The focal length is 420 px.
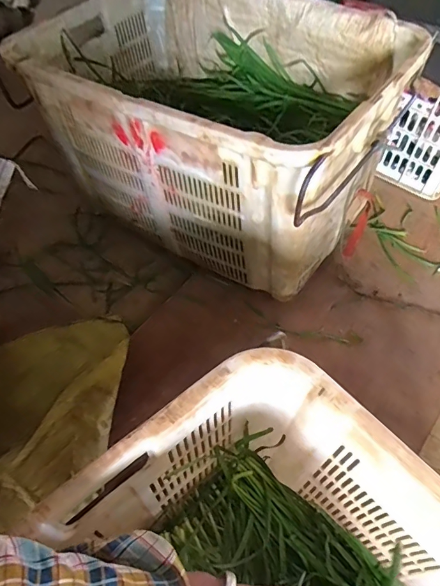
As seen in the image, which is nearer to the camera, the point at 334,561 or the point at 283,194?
the point at 334,561

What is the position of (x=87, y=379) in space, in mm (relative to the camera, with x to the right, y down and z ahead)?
(-232, 159, 746)

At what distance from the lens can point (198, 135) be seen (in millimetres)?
697

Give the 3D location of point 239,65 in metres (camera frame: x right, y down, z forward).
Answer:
(0.048, -0.487, 1.065)

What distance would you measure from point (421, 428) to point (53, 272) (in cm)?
87.2

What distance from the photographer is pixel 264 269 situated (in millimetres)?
851

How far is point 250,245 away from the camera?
2.718ft

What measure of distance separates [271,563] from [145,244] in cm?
77.3

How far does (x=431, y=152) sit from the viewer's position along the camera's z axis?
109.4cm

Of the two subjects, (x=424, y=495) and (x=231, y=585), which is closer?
(x=231, y=585)

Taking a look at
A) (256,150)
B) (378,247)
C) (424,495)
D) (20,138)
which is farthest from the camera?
(20,138)

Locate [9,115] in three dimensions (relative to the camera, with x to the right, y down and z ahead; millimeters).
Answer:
(-544, -440, 1257)

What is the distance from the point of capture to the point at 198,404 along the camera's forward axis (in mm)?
410

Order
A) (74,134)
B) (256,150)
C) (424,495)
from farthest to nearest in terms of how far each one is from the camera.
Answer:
1. (74,134)
2. (256,150)
3. (424,495)

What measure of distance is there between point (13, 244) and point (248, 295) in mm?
689

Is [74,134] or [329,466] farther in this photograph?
[74,134]

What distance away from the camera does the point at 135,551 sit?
0.323m

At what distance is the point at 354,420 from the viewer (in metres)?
0.403

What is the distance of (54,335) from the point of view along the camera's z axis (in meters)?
0.889

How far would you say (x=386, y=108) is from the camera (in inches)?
30.24

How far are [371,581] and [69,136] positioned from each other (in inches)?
38.14

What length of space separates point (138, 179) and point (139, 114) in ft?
0.491

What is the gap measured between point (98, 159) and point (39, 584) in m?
0.824
